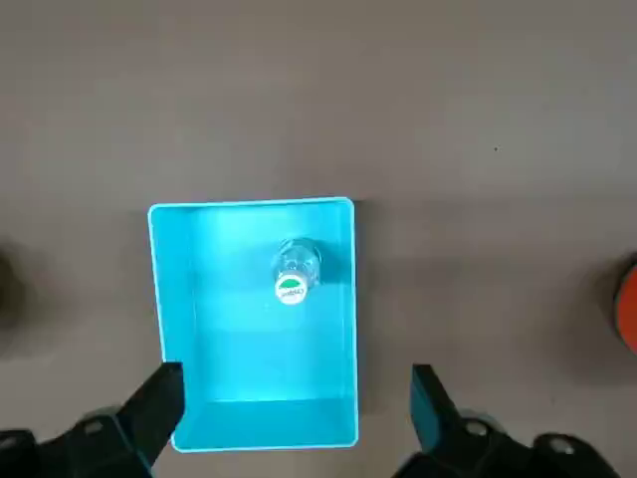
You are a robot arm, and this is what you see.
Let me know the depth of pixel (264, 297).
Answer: 567mm
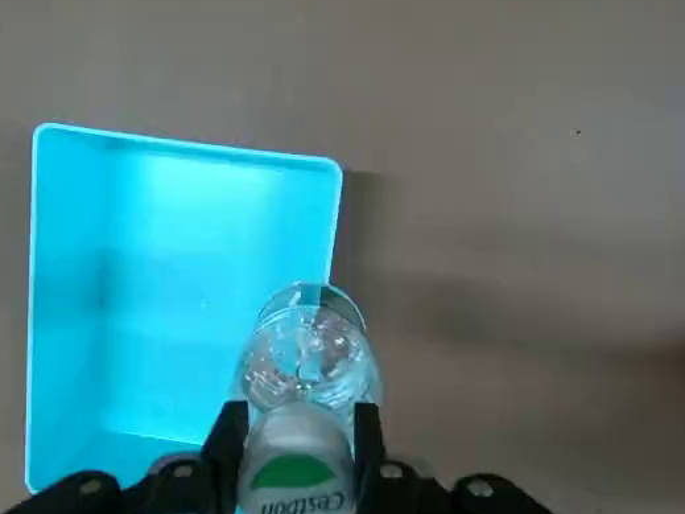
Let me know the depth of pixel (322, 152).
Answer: 480mm
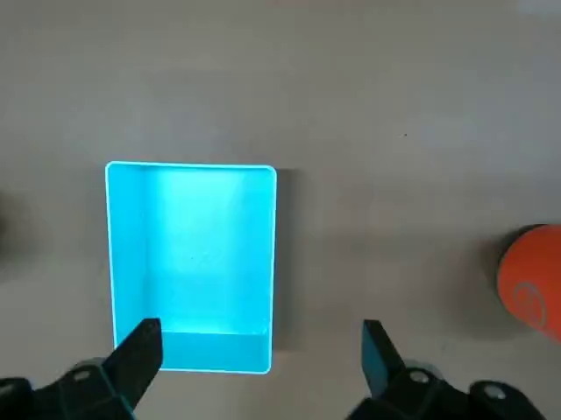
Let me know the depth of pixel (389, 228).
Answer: 586mm
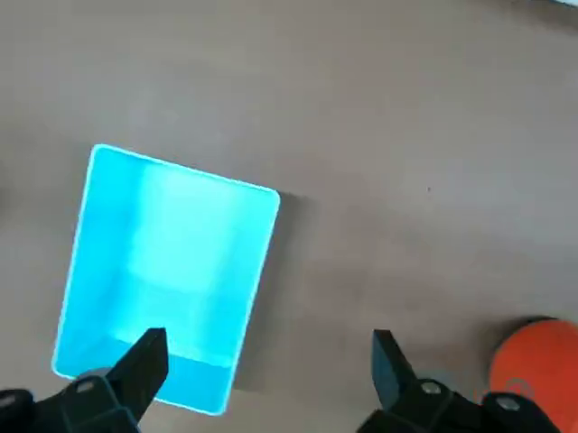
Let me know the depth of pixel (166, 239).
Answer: 543mm
